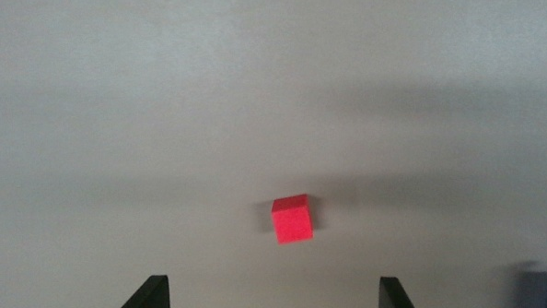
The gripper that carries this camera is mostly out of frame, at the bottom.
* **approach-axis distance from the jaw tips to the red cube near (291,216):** 16cm
